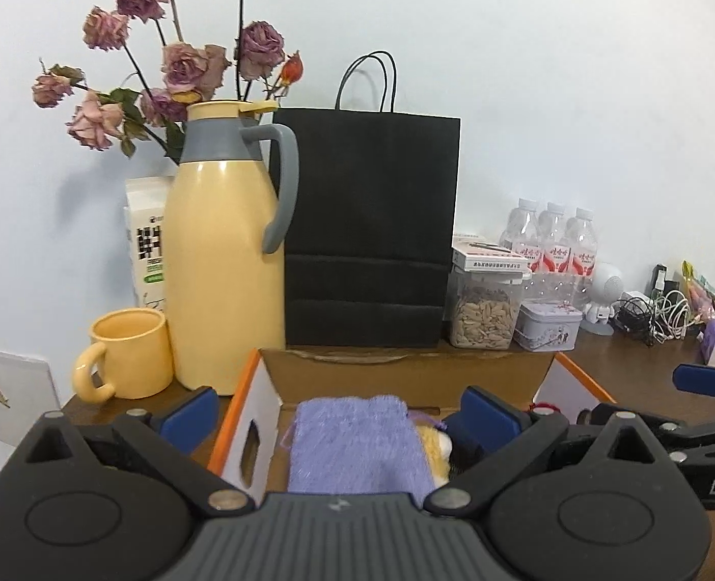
Query: Camera distance of pixel [132, 170]? Give it in cm. Format: JSON
Result: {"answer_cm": 55.1}
Query: Depth of pixel [150, 501] from the viewer? Give it in cm. Format: JSON
Result: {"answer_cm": 5.1}
Query: depth of pixel [561, 196]
Give it in cm. Format: JSON
Result: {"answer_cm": 61.1}
Query: How far away does pixel [352, 123] sit from the point where this was shot? Give it in cm. Format: JSON
Result: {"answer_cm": 46.6}
Query: I want the one farther from the camera, pixel [348, 462] or pixel [291, 60]. Format: JSON
Result: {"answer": "pixel [291, 60]"}
